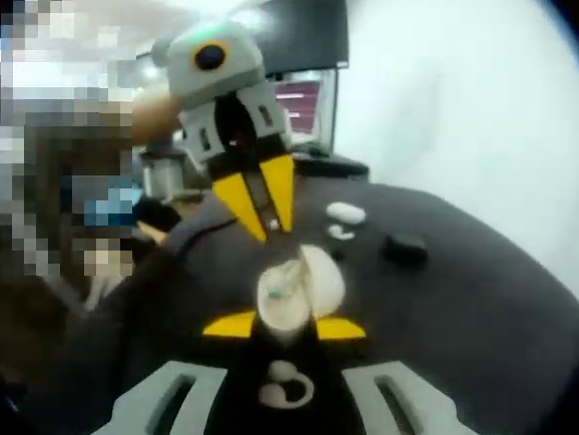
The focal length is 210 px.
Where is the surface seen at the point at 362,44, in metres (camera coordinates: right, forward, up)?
(0.584, 1.196, 1.376)

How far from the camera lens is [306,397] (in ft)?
0.260

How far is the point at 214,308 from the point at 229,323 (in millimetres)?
61

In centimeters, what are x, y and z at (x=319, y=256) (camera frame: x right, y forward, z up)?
(1.7, 12.0, -2.2)

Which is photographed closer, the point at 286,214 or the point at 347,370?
the point at 347,370

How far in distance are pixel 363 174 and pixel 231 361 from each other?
4.709 ft

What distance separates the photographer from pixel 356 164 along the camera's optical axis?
134.1 centimetres

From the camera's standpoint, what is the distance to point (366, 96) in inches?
51.69

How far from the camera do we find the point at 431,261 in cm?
22.6

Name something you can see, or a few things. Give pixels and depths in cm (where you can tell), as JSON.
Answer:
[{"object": "small black case", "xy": [405, 245], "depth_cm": 22.1}, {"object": "white charging case", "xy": [298, 285], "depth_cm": 11.4}, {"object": "monitor", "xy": [310, 36]}, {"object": "black mat", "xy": [465, 307]}]

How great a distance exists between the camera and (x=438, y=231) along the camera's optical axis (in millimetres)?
327

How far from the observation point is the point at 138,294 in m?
0.140

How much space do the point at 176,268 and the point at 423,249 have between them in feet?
0.893

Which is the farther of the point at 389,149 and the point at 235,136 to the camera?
the point at 389,149

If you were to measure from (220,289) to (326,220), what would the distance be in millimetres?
214

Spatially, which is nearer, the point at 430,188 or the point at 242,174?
the point at 242,174

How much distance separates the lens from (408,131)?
32.86 inches

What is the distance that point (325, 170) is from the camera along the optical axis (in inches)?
52.93
